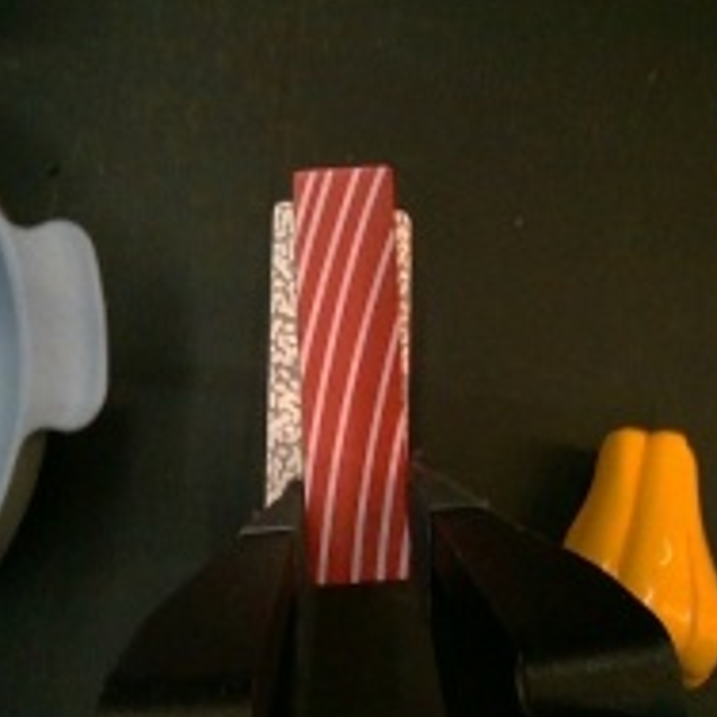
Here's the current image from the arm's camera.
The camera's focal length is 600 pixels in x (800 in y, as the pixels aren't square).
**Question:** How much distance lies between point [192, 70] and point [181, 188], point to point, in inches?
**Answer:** 1.3

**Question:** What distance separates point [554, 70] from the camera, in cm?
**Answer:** 23.4

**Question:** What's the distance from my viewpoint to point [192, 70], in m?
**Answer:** 0.216

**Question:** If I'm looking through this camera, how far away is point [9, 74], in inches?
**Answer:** 8.1

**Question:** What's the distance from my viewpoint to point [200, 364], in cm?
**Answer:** 20.2

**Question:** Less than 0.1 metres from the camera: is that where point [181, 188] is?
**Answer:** no

